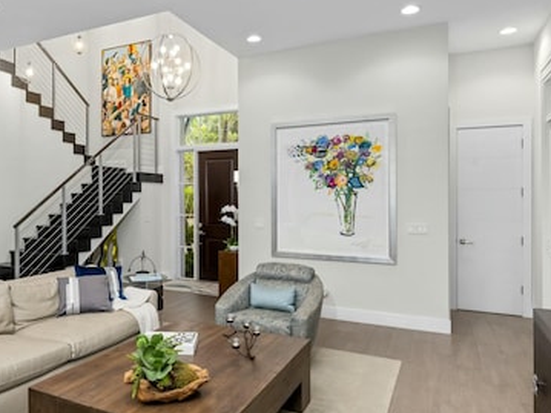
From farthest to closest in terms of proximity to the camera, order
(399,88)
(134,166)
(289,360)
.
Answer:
1. (134,166)
2. (399,88)
3. (289,360)

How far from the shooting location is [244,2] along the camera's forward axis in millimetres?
3975

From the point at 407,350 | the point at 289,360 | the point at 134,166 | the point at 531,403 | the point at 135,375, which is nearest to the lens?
the point at 135,375

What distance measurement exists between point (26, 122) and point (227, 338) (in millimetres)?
4572

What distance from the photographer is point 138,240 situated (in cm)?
718

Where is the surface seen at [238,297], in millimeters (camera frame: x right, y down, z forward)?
(-340, 785, 3912)

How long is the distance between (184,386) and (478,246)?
4.61 metres

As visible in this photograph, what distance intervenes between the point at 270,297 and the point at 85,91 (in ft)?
18.0

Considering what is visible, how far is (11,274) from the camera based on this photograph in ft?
16.2

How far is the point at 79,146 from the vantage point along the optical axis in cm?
687

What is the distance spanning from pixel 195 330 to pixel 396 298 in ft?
8.50

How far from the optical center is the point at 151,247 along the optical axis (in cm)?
721

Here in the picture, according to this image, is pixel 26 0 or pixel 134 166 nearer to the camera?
pixel 26 0

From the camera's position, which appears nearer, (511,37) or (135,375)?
(135,375)

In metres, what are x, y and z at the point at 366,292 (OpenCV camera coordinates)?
(0.92, 0.92, 5.09)

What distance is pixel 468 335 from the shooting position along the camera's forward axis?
481cm

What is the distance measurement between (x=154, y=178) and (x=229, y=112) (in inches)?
63.5

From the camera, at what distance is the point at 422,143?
193 inches

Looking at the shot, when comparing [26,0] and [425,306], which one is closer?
[26,0]

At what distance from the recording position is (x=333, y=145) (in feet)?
16.9

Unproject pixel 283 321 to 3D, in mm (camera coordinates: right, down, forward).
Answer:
(34, 884, 3532)

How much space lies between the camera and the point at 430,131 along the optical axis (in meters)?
4.88

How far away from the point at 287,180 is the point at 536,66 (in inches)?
113
